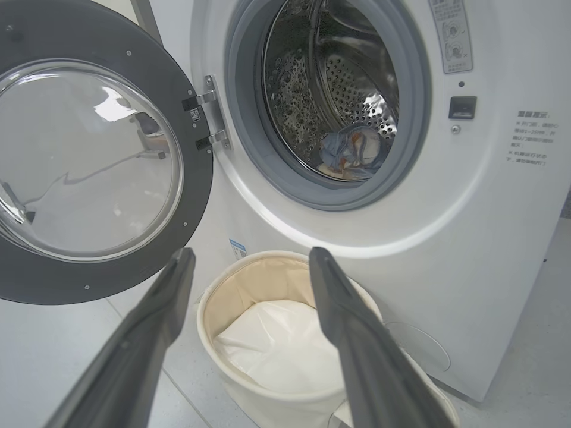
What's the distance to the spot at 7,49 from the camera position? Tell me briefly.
Somewhere near 12.0 inches.

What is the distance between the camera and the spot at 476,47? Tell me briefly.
Looks like 10.5 inches.

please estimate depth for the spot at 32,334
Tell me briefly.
Roughly 29.2 inches.

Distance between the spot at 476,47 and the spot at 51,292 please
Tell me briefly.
Roughly 23.9 inches in a straight line.

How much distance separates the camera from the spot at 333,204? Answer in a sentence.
Its depth is about 18.9 inches.

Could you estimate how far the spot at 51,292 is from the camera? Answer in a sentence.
Its depth is about 16.1 inches.

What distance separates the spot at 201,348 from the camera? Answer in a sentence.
That's 25.5 inches.

